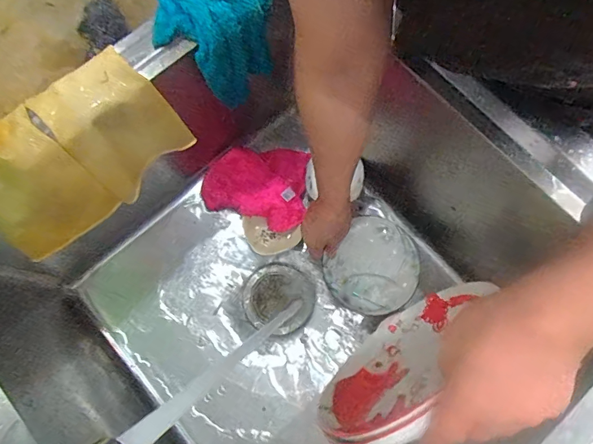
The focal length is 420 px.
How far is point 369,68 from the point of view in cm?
38.7

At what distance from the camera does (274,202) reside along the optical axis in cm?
66.6

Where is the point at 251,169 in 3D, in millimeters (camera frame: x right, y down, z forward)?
(-76, -87, 702)

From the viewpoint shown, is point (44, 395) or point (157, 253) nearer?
point (44, 395)

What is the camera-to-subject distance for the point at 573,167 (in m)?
0.434

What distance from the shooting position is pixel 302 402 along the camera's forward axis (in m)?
0.628

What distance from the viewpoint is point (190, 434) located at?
61.9 cm

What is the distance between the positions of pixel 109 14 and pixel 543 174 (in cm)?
77.3

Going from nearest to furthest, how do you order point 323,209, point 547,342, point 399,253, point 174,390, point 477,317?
point 547,342
point 477,317
point 323,209
point 174,390
point 399,253

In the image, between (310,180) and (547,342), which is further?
(310,180)

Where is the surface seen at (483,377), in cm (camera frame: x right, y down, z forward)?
(11.2, 9.3, 26.0)

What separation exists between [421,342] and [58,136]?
16.91 inches

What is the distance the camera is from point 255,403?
0.624 m

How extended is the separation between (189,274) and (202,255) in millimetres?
36

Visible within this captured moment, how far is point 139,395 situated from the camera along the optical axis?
616 mm

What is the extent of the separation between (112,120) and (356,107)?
0.254 metres

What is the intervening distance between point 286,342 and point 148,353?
0.211 meters

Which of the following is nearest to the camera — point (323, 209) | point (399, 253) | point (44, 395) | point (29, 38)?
point (44, 395)

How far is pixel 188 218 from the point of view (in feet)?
2.257

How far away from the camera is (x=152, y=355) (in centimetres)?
63.3

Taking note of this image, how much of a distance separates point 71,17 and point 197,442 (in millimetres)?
813

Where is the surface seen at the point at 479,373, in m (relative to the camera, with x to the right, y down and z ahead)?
(0.109, 0.091, 0.260)
